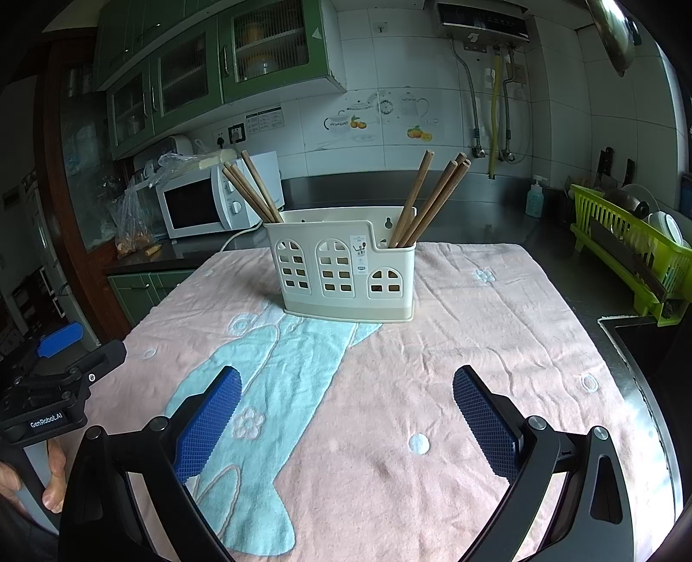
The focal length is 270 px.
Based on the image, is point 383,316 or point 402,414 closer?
point 402,414

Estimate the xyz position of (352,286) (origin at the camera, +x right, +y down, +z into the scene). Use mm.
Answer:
(10, -10, 341)

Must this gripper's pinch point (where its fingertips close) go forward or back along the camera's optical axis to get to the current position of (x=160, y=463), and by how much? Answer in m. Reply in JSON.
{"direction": "back", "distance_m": 0.084}

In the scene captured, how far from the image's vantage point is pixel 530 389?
0.226m

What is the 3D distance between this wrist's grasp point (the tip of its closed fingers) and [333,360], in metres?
0.186

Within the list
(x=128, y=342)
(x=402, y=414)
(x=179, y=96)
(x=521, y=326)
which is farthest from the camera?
(x=179, y=96)

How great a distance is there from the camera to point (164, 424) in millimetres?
61

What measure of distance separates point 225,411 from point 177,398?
0.832 feet

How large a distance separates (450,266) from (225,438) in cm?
44.9

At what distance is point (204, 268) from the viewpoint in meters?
0.593

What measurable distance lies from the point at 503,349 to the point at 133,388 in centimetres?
50.1

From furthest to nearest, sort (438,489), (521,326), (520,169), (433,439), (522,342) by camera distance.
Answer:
(520,169)
(521,326)
(522,342)
(433,439)
(438,489)

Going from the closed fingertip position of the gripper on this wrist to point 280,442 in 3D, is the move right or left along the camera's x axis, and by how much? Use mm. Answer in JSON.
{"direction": "left", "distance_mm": 63}

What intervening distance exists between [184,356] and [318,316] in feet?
0.692

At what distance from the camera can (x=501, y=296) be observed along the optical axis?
0.374 meters

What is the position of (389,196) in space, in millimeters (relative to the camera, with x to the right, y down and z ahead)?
(181, -401, 1031)

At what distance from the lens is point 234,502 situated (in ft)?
0.545

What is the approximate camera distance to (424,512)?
0.497 feet

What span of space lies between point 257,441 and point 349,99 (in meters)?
1.118

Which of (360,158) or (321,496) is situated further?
(360,158)

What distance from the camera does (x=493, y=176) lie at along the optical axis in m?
0.893

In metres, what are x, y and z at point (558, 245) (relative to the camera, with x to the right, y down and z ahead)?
(0.593, -0.135, 0.558)

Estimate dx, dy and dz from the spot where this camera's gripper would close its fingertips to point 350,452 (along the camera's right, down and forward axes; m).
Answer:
(0.004, 0.106, 0.080)

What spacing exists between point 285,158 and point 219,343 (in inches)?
37.38

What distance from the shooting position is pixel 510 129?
0.763 meters

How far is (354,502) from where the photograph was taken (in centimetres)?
16.8

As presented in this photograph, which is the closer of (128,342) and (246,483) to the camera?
(246,483)
